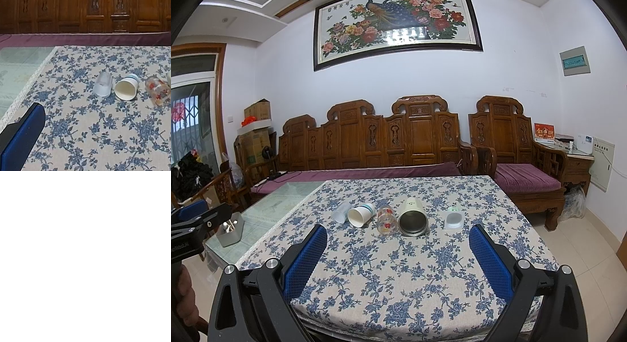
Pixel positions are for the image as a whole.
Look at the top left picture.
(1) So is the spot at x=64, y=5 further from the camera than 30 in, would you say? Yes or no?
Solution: yes
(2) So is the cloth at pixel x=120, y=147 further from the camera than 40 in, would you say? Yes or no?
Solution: no
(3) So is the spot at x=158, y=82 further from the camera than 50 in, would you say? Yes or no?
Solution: no
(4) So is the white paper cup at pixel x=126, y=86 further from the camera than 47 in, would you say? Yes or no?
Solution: no
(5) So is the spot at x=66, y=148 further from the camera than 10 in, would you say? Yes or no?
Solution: yes
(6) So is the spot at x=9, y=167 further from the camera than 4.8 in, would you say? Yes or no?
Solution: no
